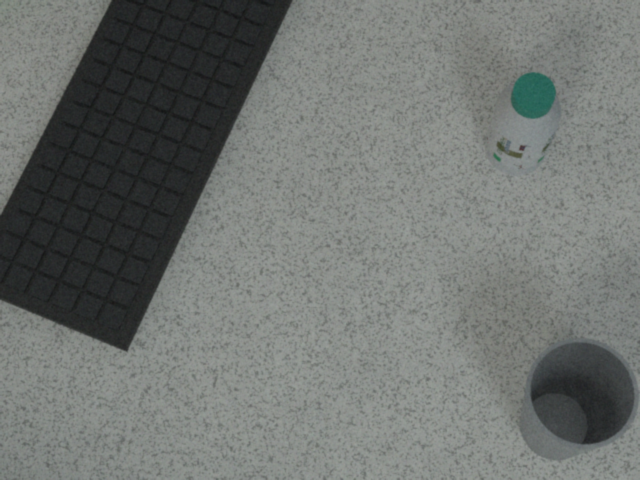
<question>Is the keyboard seen at (129, 159) in excess of 0.6 m from the lens? True or false?</question>
<answer>true</answer>
<question>Can you tell how far the bottle seen at (523, 124) is from the camera? A rough figure will do. Reply in plain English.</question>
<answer>Seen from the camera, the bottle seen at (523, 124) lies at a depth of 0.97 m.</answer>
<question>For this image, determine the depth of the cup seen at (577, 399). A rough figure will do. Reply in plain English.</question>
<answer>The cup seen at (577, 399) has a depth from the camera of 0.98 m.</answer>
<question>Give me the depth of the spot at pixel (569, 332). A rough figure will do. Reply in plain English.</question>
<answer>The range from the camera to the spot at pixel (569, 332) is 1.01 m.</answer>
<question>Could you estimate how far the spot at pixel (49, 341) is from the camera? A rough figure will do. Reply in plain English.</question>
<answer>The range from the camera to the spot at pixel (49, 341) is 1.01 m.</answer>
